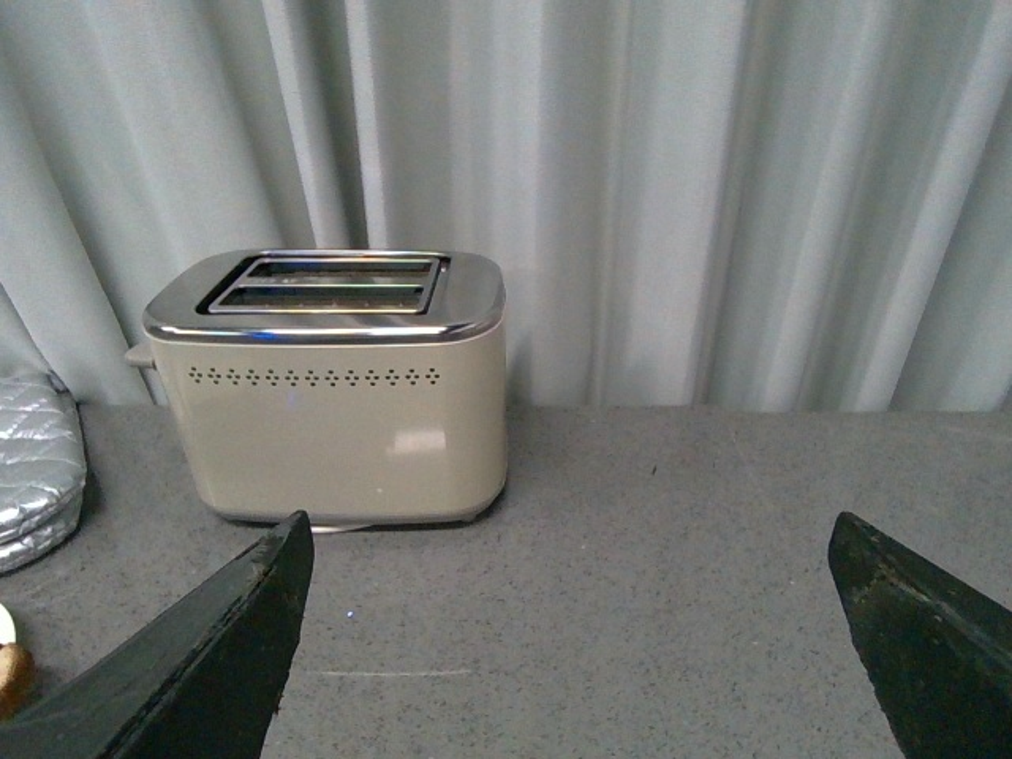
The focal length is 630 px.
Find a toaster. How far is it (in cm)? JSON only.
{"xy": [340, 388], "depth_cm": 41.9}
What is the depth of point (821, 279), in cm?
59.1
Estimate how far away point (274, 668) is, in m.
0.086
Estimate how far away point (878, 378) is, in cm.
63.8
